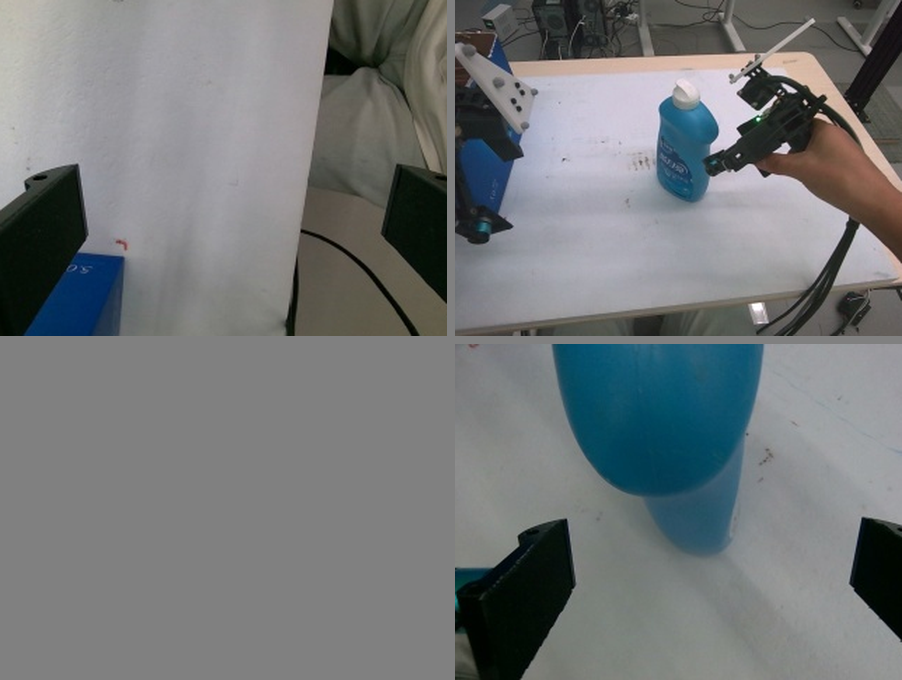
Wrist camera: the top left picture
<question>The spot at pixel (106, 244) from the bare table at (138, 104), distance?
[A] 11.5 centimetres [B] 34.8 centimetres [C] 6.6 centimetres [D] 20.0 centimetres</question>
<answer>[A] 11.5 centimetres</answer>
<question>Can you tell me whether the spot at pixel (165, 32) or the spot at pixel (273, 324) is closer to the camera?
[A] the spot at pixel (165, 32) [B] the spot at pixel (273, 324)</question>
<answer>[A] the spot at pixel (165, 32)</answer>
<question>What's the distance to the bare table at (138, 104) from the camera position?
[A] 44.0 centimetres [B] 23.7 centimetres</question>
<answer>[B] 23.7 centimetres</answer>
